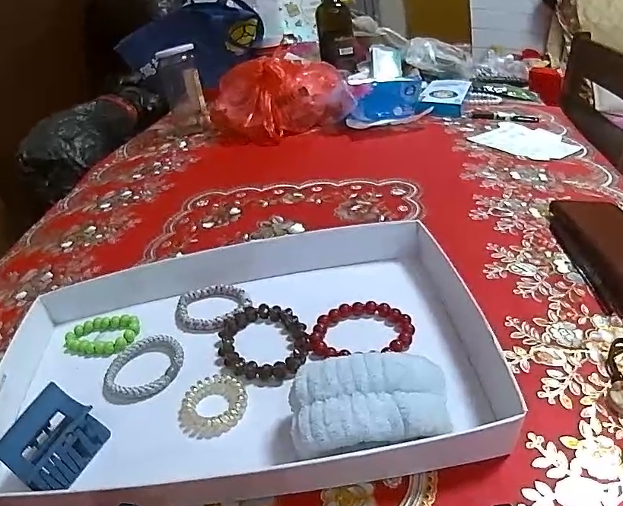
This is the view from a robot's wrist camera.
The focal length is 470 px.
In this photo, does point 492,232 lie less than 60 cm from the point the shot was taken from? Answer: Yes.
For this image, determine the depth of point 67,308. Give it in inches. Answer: 15 in, roughly.
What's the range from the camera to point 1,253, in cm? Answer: Looks like 91 cm.
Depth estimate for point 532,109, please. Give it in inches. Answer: Estimated at 32 in.
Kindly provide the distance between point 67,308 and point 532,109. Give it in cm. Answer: Approximately 84 cm.
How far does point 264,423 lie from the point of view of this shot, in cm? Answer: Looks like 26 cm.
